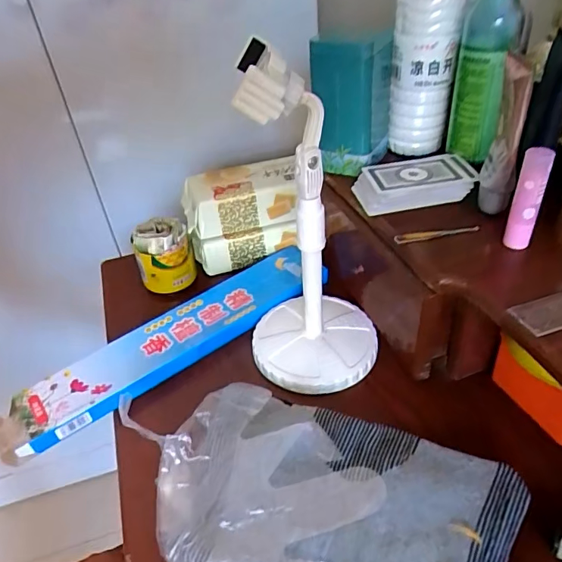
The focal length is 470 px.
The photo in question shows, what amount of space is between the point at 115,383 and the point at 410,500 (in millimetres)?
278

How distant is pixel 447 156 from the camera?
0.455m

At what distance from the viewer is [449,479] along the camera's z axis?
13.60 inches

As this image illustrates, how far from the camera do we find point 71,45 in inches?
32.17

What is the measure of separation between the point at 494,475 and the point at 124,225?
3.732 ft

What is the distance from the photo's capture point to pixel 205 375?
49.7 cm

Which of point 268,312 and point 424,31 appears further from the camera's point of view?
point 268,312

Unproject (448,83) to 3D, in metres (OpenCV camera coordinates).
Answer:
(0.160, -0.188, 0.449)

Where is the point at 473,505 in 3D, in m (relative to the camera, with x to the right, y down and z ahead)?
(0.134, 0.156, 0.328)

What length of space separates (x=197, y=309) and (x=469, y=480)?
1.005 ft

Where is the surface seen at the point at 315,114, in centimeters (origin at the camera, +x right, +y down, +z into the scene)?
(2.4, -11.4, 32.4)

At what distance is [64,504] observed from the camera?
1.141m

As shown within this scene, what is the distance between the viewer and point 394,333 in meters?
0.463

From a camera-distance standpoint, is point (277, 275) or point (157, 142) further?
point (157, 142)

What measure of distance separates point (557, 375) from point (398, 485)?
13.6 centimetres

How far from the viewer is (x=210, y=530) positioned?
32.1 cm

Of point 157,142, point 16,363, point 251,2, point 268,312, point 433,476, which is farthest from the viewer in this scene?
point 157,142

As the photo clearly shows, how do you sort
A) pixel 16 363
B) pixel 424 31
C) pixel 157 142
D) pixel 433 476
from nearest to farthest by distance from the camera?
1. pixel 433 476
2. pixel 424 31
3. pixel 16 363
4. pixel 157 142

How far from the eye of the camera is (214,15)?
60.2cm

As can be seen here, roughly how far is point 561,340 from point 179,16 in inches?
23.38

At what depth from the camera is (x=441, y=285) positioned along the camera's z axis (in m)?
0.353

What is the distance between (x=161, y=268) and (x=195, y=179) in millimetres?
127

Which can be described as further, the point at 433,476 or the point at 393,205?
the point at 393,205
